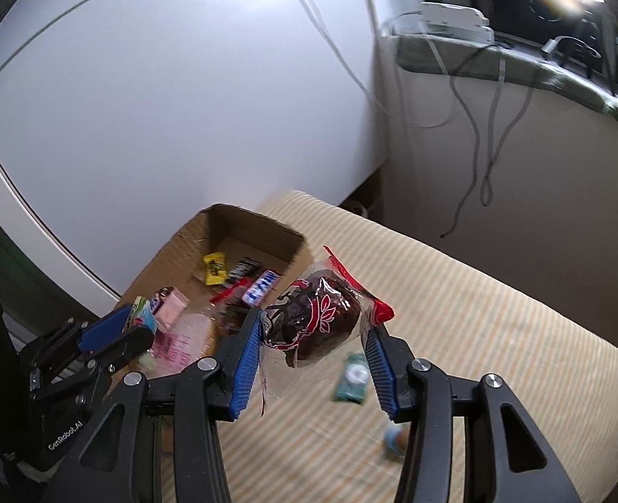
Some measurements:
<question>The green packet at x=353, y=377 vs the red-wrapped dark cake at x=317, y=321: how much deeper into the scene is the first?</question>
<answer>106 mm.</answer>
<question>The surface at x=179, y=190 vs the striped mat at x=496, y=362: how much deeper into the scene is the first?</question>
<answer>111 mm.</answer>
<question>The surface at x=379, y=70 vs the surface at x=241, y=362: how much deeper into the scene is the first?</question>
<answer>348 mm.</answer>
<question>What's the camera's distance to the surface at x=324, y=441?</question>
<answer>175 mm.</answer>
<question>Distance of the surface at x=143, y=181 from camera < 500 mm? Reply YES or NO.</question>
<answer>YES.</answer>
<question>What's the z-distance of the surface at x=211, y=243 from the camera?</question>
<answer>340 mm.</answer>
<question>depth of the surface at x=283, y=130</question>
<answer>357 mm.</answer>
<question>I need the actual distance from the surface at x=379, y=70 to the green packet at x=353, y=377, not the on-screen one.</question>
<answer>550 mm.</answer>
